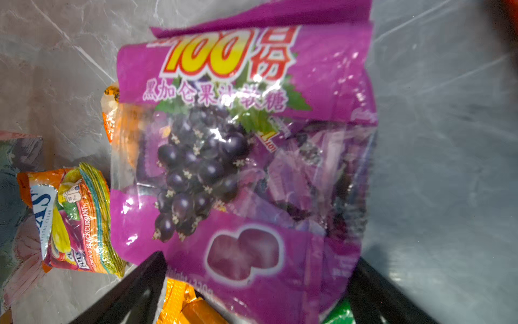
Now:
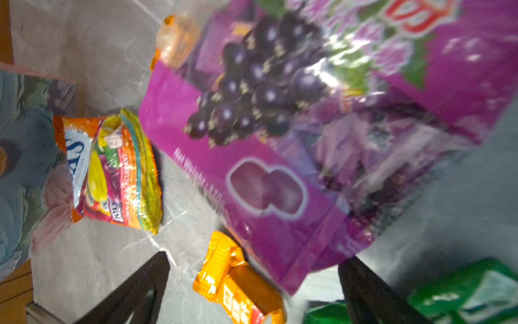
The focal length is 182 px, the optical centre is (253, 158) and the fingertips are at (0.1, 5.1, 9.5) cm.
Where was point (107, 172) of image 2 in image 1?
[68, 225]
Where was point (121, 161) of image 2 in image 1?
[81, 213]
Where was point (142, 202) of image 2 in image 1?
[105, 249]
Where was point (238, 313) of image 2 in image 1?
out of view
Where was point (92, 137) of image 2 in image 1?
[58, 188]
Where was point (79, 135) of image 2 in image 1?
[45, 188]
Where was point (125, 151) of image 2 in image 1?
[84, 203]
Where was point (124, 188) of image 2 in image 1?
[86, 237]
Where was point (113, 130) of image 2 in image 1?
[72, 184]
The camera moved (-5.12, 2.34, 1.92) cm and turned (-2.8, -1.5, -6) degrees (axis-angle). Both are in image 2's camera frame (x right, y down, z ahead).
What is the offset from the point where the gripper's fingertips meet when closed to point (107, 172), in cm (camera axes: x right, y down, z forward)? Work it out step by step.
Same point in image 1: (68, 225)
Lens distortion: small
Without the rotation = (68, 225) rotated by (2.8, 1.5, 6) degrees = (75, 195)
Parallax in x = 75 - 107 = -32 px
Pixels from centre = 75 - 253 = -178 px
Depth = (focal length · move right - pixels from centre · move ahead) / parallax = (182 · (-5.12) - (-178) · 1.92) / (-32) = (-931.84 - (-341.76)) / (-32) = -590.08 / (-32) = 18.4 cm
Right of the camera = (x - centre x) · depth / focal length = (107 - 253) · 18.4 / 182 = -14.8 cm
Down from the camera = (y - centre y) · depth / focal length = (172 - 158) · 18.4 / 182 = 1.4 cm
Offset = (right, down, depth) - fingertips = (-14.8, 1.4, 18.4) - (0.1, 5.1, 9.5) = (-14.9, -3.7, 8.9) cm
If I closed now, would that point be between the fingertips? no
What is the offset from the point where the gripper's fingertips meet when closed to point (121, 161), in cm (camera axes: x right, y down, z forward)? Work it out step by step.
Same point in image 1: (81, 213)
Lens distortion: small
Without the rotation = (81, 213) rotated by (2.8, 1.5, 6) degrees = (87, 185)
Parallax in x = 87 - 121 = -34 px
Pixels from centre = 87 - 253 = -166 px
Depth = (focal length · move right - pixels from centre · move ahead) / parallax = (182 · (-5.12) - (-166) · 1.92) / (-34) = (-931.84 - (-318.72)) / (-34) = -613.12 / (-34) = 18.0 cm
Right of the camera = (x - centre x) · depth / focal length = (121 - 253) · 18.0 / 182 = -13.1 cm
Down from the camera = (y - centre y) · depth / focal length = (161 - 158) · 18.0 / 182 = 0.3 cm
Offset = (right, down, depth) - fingertips = (-13.1, 0.3, 18.0) - (0.1, 5.1, 9.5) = (-13.2, -4.8, 8.5) cm
If I closed now, would that point be between the fingertips? no
